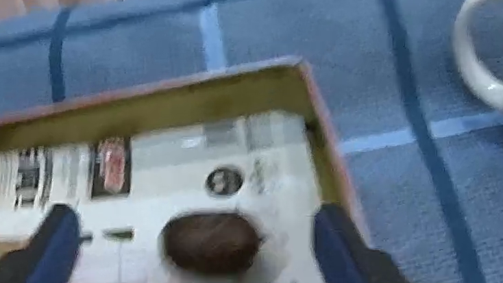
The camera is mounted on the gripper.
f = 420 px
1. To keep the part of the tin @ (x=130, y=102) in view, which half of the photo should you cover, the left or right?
right
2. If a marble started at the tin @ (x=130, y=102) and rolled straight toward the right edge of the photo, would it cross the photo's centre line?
yes
